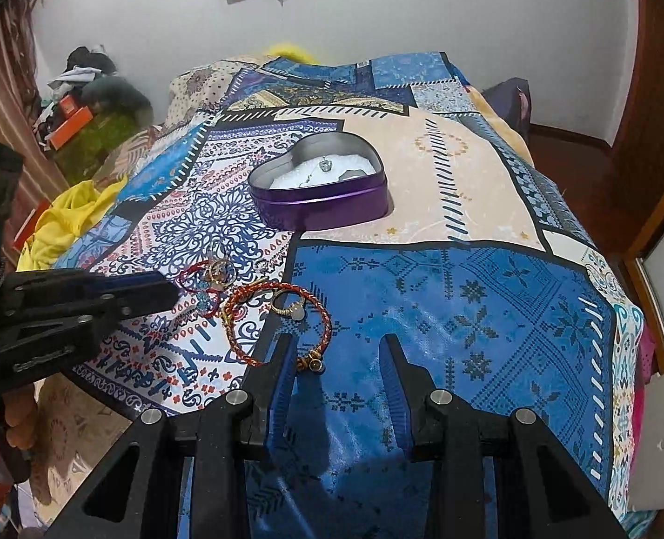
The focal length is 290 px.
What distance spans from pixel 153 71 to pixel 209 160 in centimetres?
158.3

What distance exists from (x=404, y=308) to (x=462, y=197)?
107 millimetres

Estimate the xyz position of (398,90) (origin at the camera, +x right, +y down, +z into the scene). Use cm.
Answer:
(14.8, -40.3, 54.7)

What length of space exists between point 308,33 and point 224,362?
58.20 inches

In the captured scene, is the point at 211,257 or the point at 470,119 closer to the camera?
the point at 211,257

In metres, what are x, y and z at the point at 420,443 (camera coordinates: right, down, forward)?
(0.023, 0.045, 0.062)

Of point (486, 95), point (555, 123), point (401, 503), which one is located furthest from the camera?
point (555, 123)

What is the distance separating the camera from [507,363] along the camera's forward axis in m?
0.11

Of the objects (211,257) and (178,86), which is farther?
(178,86)

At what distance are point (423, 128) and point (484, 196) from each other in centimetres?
13.9

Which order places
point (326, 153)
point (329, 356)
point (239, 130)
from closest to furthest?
point (329, 356) → point (326, 153) → point (239, 130)

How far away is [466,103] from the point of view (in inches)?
18.66

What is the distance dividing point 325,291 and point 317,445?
0.08m

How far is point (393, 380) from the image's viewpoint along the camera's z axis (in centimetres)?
9.3

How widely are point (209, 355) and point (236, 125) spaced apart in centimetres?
29.2

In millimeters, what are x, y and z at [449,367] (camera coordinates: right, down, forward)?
(52, 43, 114)

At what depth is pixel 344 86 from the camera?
0.62m

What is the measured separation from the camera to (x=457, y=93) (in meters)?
0.49

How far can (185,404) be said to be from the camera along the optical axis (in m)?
0.12

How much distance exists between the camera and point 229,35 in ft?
3.33

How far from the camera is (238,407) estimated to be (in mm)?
72

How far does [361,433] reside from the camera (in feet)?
0.35

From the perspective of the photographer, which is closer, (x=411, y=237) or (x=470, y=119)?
(x=411, y=237)
